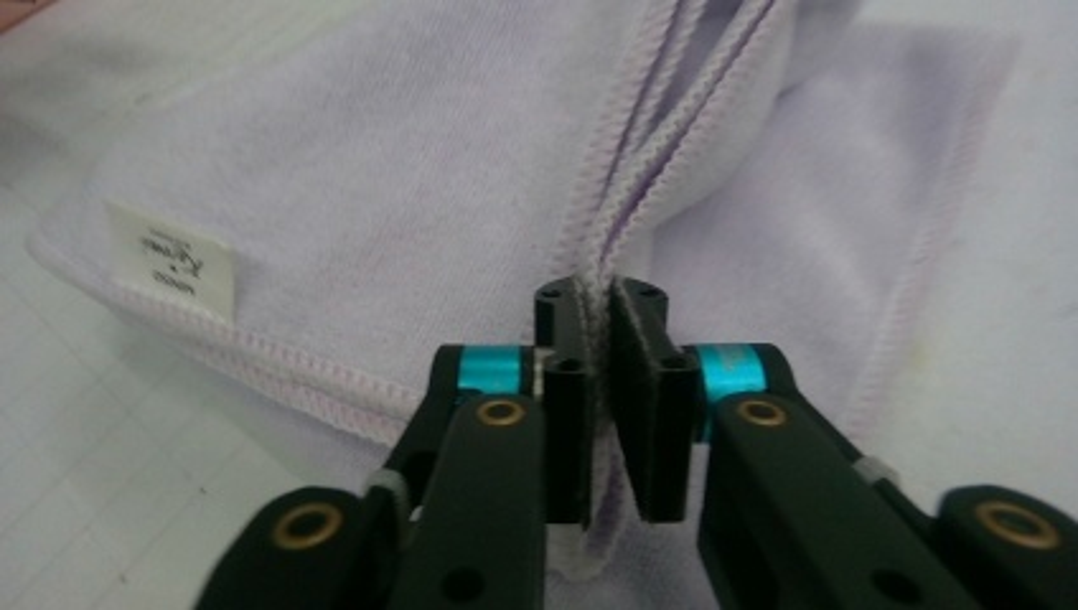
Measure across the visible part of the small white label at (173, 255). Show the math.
Actual span: about 1.9 cm
Endpoints: (158, 293), (183, 231)
Span in the image = sqrt((183 - 158)^2 + (293 - 231)^2) = 67 px
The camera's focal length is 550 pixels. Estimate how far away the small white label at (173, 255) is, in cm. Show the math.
Depth = focal length * actual span / span in the image = 550 * 1.9 / 67 = 15.6 cm
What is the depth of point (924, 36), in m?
0.180
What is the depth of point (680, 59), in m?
0.145
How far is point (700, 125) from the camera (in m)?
0.132
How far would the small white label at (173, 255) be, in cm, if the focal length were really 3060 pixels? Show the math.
Depth = focal length * actual span / span in the image = 3060 * 1.9 / 67 = 86.8 cm
